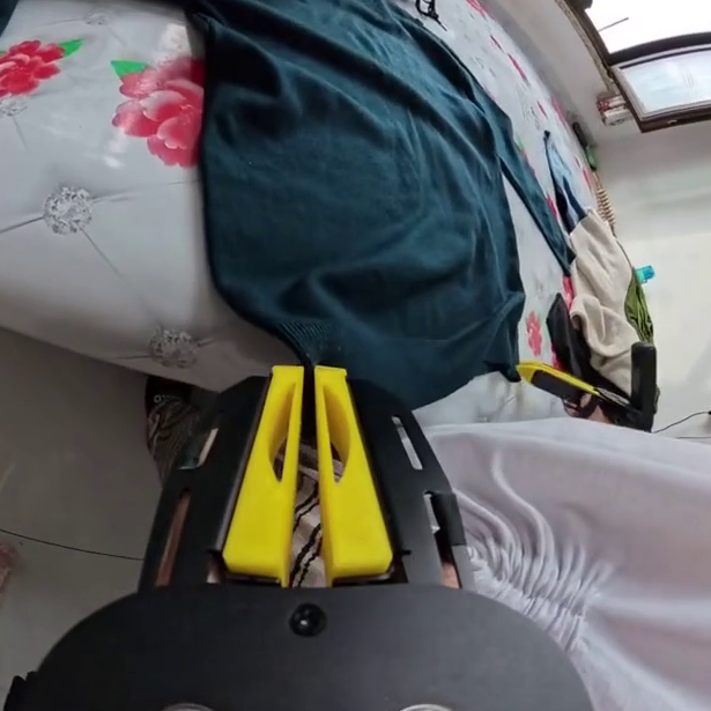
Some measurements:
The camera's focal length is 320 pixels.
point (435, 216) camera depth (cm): 39.6
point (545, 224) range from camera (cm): 80.4
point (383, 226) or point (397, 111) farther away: point (397, 111)
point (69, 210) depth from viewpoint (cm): 16.8
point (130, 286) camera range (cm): 20.3
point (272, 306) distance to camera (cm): 25.6
